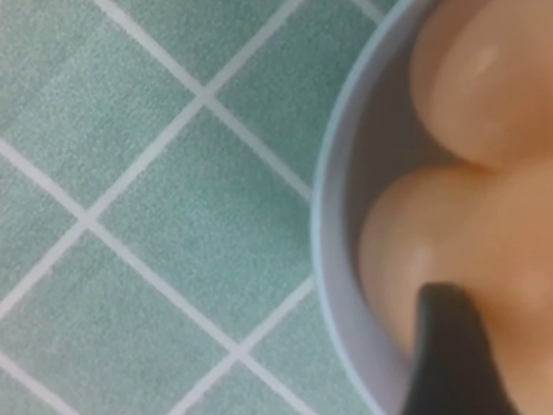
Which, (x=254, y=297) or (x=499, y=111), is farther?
(x=254, y=297)

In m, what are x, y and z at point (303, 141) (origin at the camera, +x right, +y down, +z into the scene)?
(0.006, -0.015, 0.201)

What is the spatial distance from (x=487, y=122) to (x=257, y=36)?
0.211ft

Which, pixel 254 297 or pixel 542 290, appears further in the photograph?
pixel 254 297

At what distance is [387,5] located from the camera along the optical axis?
193 millimetres

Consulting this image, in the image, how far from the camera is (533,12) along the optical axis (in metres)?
0.149

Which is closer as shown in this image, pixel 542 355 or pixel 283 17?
pixel 542 355

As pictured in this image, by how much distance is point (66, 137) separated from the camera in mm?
201

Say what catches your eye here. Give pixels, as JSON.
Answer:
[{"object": "bowl", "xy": [345, 160]}]

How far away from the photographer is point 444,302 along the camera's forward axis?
0.108m

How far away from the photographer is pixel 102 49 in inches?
7.72

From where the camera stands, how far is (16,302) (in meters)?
0.210

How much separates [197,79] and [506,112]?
0.076 metres

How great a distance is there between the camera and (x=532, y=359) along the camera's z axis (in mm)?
115

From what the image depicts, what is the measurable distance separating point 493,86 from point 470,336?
0.067 metres

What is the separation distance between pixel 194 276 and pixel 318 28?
0.215 feet

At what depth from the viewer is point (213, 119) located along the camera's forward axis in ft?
0.656

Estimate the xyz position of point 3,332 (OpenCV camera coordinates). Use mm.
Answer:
(-66, 30, 212)
